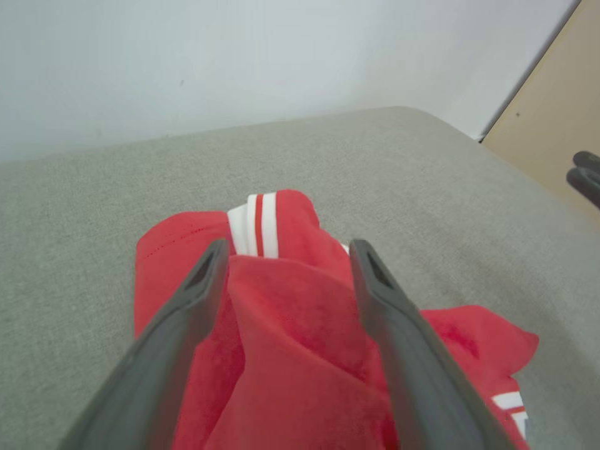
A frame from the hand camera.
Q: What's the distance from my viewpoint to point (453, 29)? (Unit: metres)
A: 0.665 metres
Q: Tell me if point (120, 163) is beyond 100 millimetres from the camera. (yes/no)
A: yes
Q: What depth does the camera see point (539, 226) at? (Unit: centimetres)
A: 34.9 centimetres
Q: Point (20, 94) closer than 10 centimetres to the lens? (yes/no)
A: no
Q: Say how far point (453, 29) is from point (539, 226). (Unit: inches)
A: 21.3 inches
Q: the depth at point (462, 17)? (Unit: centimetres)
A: 65.5 centimetres
